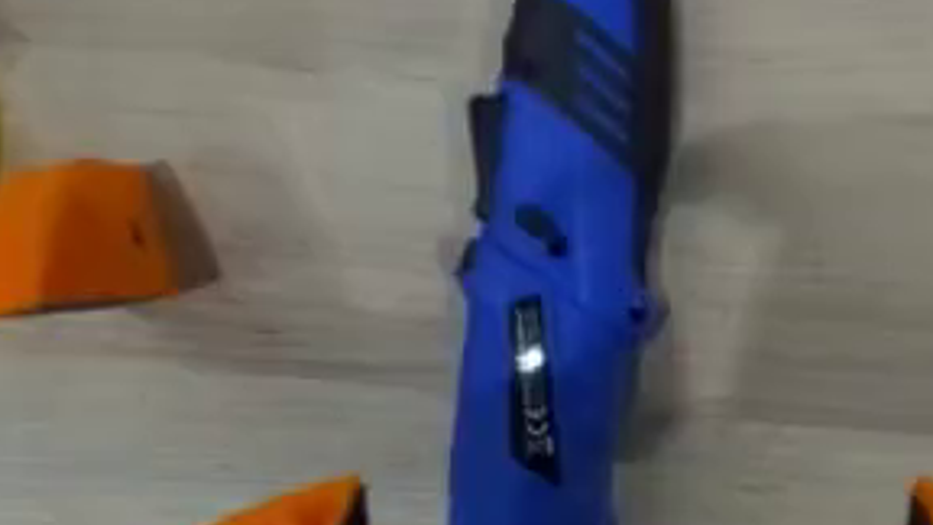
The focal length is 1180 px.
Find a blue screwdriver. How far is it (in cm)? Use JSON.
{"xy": [575, 111], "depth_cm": 31.4}
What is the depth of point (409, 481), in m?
0.37
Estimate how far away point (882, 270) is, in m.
0.36
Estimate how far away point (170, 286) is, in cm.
34.9
